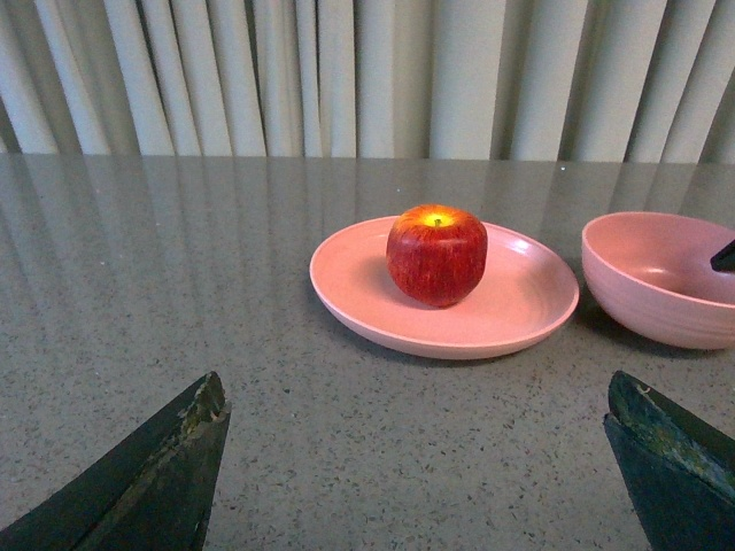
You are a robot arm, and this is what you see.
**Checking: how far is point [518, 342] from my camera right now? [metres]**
0.266 m

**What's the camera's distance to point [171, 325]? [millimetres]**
319 mm

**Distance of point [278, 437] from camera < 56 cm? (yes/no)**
yes

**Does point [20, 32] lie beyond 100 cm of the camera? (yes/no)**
no

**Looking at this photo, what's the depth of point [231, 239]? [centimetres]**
44.8 cm

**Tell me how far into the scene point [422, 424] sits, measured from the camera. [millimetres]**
243 mm

